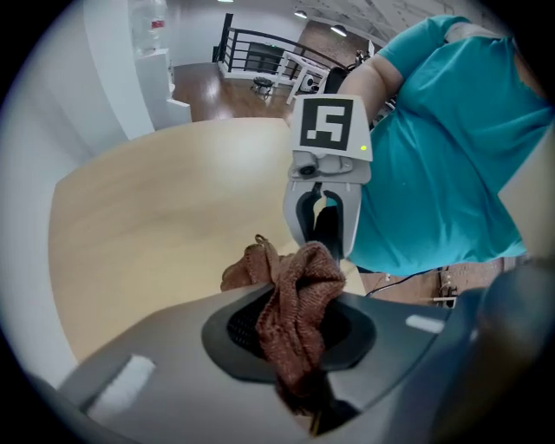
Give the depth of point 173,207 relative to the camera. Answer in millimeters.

around 260 mm

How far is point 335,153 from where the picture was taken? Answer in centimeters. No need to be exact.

around 12 cm

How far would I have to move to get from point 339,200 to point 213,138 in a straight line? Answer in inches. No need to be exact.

around 17 in

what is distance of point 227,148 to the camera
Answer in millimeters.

around 369 mm

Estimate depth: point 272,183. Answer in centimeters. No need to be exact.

around 39 cm

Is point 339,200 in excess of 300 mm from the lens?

no

